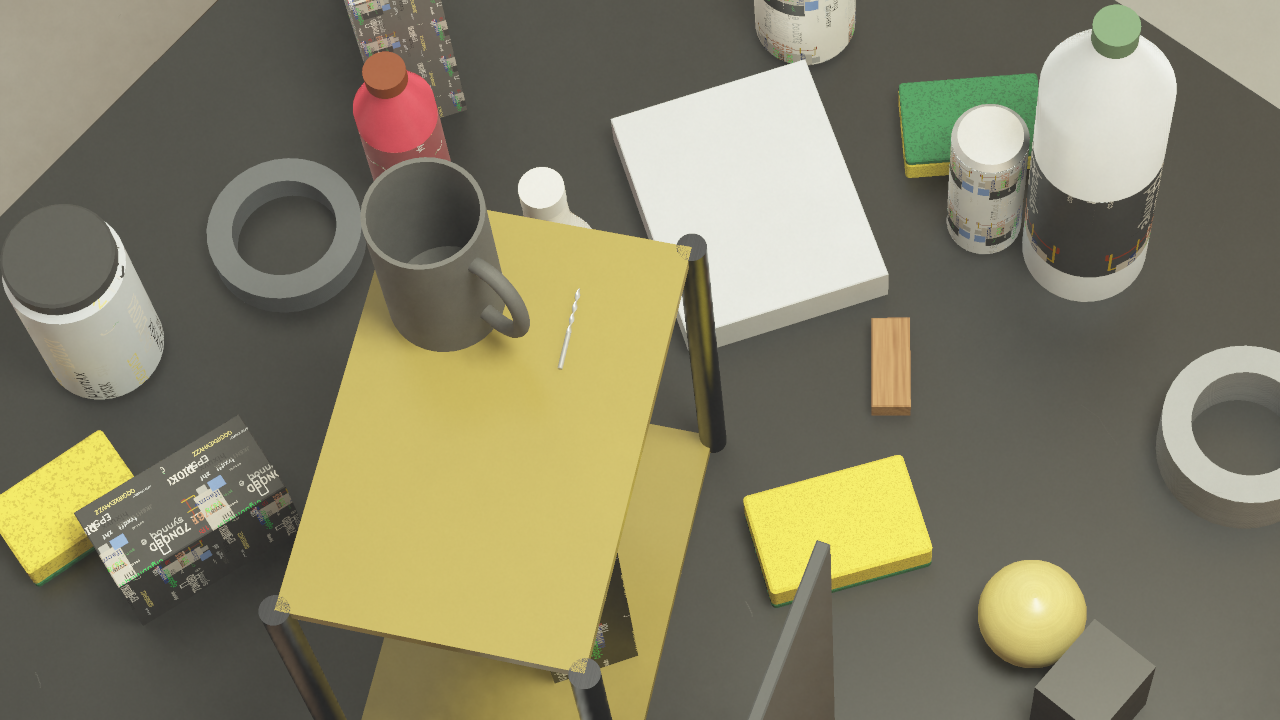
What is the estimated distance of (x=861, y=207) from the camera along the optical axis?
220.6 centimetres

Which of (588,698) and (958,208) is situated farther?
(958,208)

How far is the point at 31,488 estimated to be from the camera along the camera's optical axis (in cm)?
216.3

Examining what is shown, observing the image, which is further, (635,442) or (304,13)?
(304,13)

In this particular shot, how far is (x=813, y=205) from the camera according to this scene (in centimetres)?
220.9

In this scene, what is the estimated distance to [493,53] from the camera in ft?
7.599

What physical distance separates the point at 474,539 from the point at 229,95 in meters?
0.610

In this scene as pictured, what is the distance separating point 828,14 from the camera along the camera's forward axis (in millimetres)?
2231

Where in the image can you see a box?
(755, 199)

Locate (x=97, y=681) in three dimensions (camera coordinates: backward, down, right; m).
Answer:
(-2.134, 0.220, -0.372)

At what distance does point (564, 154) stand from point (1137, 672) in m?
0.582

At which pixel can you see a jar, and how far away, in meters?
[81, 301], 2.084 meters

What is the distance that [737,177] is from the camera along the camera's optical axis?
7.290ft

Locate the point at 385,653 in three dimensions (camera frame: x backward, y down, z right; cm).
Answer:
(-211.9, 20.0, -17.3)

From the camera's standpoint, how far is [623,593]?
1992 mm

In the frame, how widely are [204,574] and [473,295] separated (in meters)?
0.413

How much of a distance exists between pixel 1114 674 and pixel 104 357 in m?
0.722

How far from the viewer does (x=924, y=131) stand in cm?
223.6

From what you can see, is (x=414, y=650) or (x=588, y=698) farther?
(x=414, y=650)
